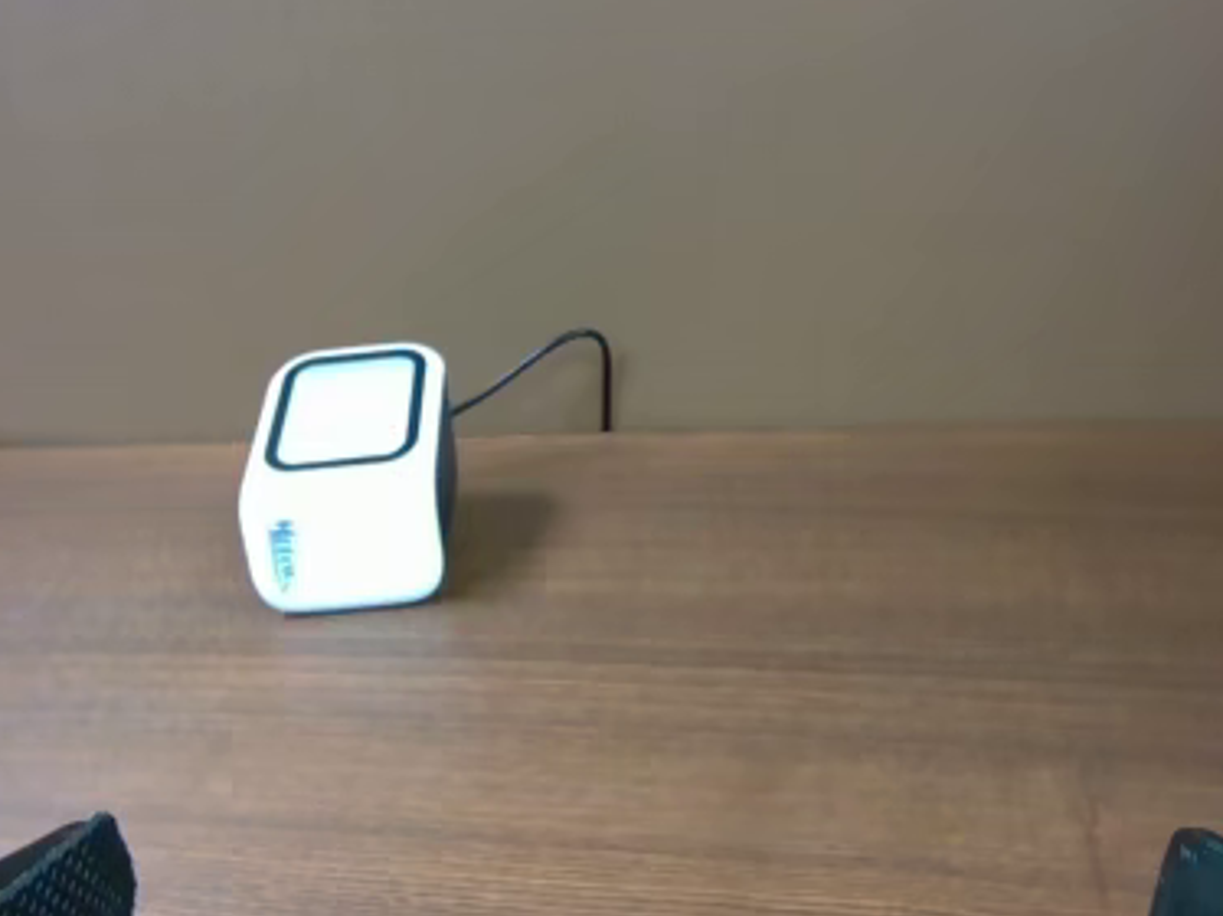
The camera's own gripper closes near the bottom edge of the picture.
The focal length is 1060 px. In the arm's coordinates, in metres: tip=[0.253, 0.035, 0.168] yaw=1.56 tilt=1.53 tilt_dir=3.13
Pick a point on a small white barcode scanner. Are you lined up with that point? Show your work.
Small white barcode scanner: at (348, 472)
Going straight down, the gripper lands: below the image
Offset right in the image ≈ -0.143 m
Offset up in the image ≈ 0.355 m
Image right, in the arm's axes = (cos(yaw), sin(yaw)) = (cos(1.56), sin(1.56)) = (0.011, 1.000)
Image up, in the arm's axes = (-sin(yaw), cos(yaw)) = (-1.000, 0.011)
Move = offset right × image right + offset up × image up = -0.143 × (0.011, 1.000) + 0.355 × (-1.000, 0.011) = (-0.357, -0.139) m
New position = tip + move = (0.253, 0.035) + (-0.357, -0.139) = (-0.104, -0.104) m
Length of the move = √((-0.357)² + (-0.139)²) = 0.383 m
Lined up (within 0.02 m)? 0.383 ≥ 0.02, so no
